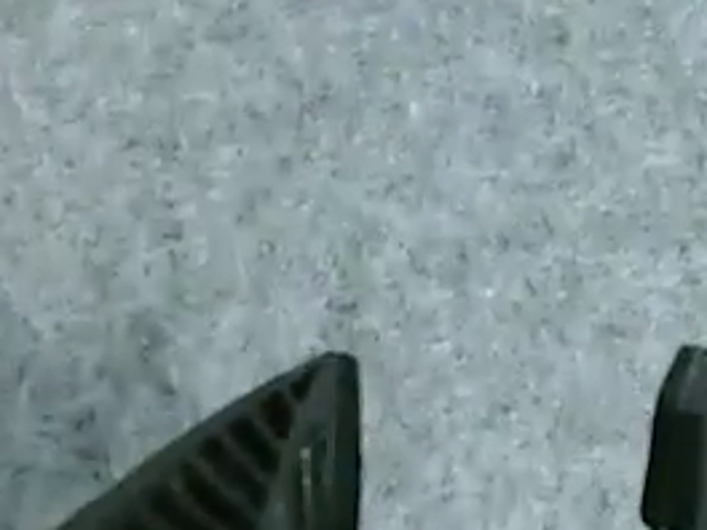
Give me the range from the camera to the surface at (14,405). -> approximately 20.7 centimetres
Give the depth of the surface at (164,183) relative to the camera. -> approximately 22.2 centimetres
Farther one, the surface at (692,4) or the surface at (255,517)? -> the surface at (692,4)
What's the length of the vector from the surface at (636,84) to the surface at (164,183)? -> approximately 9.6 centimetres
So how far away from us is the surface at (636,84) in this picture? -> approximately 24.1 centimetres
